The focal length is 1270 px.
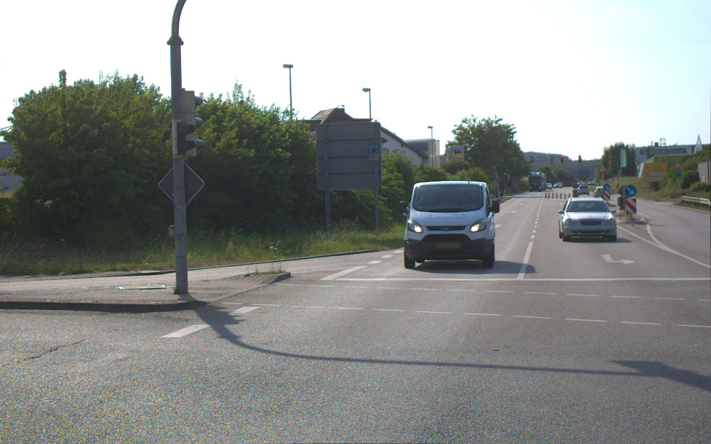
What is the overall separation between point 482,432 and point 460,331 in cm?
640

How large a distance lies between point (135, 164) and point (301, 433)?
32180 millimetres

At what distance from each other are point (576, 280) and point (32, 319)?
1091cm

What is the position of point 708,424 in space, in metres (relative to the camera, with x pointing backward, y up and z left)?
(-8.75, -1.42, -2.45)

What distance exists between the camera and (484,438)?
818 centimetres

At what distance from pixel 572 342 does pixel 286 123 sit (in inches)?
1462

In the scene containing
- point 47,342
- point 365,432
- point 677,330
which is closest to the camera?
point 365,432

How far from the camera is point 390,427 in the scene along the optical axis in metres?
8.60

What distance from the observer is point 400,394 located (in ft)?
32.9

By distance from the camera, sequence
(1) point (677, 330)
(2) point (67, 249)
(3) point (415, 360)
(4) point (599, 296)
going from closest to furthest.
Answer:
(3) point (415, 360) < (1) point (677, 330) < (4) point (599, 296) < (2) point (67, 249)

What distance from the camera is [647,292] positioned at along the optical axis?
20.4 meters

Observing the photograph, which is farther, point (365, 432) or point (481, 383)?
point (481, 383)

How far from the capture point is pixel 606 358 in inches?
483

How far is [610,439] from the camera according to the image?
26.9ft

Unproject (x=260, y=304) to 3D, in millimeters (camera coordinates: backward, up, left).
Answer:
(-18749, -1281, 1376)

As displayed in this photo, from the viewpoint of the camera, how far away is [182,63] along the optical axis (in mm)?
21154

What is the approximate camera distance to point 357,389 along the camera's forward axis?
10362 millimetres

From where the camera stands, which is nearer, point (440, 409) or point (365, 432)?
point (365, 432)

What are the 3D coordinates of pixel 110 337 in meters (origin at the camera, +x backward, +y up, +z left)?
(-14.46, -1.36, 2.77)

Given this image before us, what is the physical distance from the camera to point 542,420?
352 inches

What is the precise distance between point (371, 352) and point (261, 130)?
1299 inches

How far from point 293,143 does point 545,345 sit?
1330 inches
